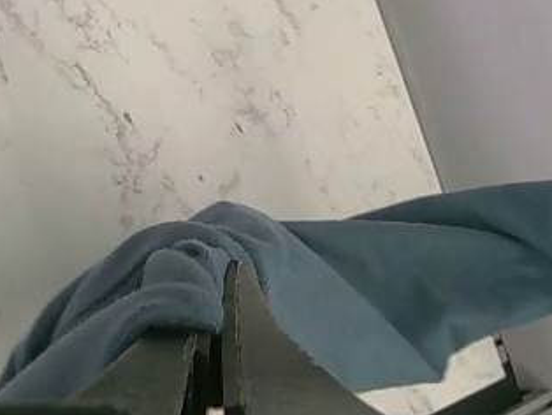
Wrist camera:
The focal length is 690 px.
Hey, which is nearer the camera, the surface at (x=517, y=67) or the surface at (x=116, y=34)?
surface at (x=116, y=34)
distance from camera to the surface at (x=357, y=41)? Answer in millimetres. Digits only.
888
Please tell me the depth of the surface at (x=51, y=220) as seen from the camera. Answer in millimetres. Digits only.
601
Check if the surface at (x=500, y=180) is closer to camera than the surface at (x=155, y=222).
Nope.
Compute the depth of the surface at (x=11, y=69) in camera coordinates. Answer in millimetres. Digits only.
617
